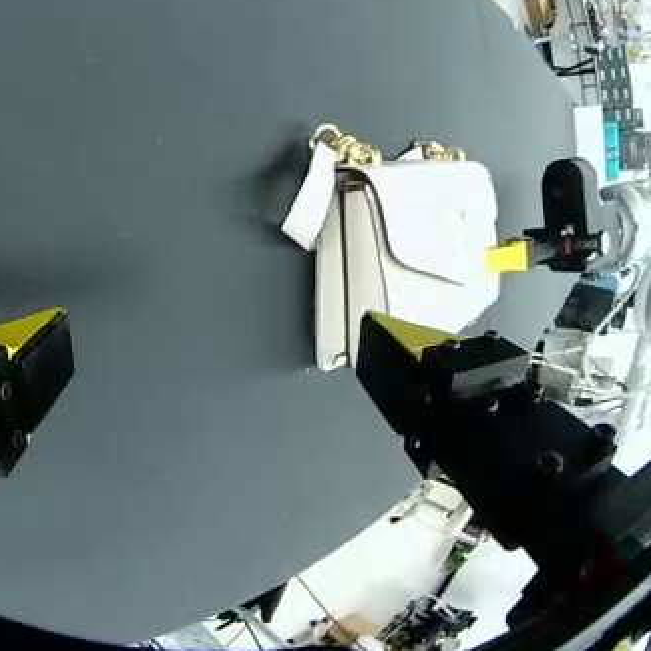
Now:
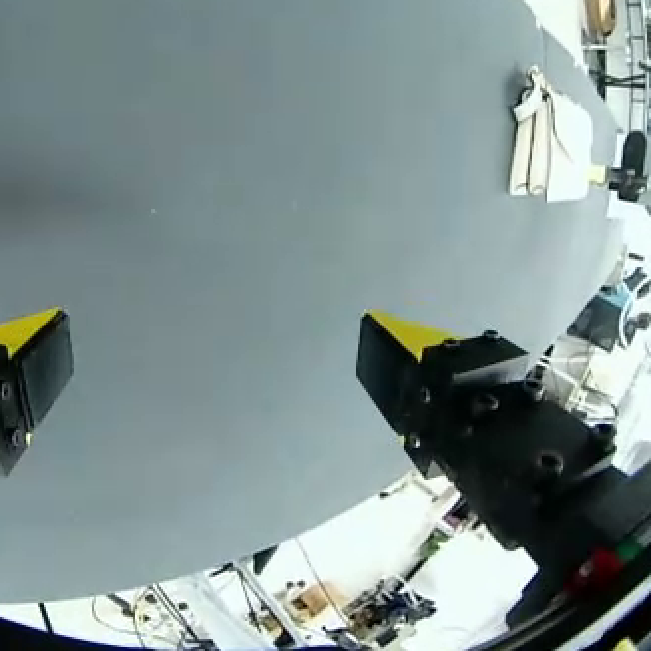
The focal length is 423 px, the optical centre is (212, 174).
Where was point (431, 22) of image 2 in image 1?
out of view
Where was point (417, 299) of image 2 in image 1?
hidden
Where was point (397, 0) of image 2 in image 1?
out of view
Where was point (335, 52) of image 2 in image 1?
out of view
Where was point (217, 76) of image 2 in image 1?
out of view
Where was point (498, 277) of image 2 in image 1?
hidden
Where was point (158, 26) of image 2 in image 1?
out of view
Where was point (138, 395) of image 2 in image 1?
out of view
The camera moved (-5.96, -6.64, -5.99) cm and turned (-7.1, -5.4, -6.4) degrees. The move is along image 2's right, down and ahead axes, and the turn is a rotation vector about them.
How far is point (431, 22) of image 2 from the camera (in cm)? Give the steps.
Same point in image 1: out of view, so can't triangulate
Estimated depth ≈ 31.8 cm
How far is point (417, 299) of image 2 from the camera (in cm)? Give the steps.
Same point in image 1: hidden, so can't triangulate
Estimated depth ≈ 36.2 cm
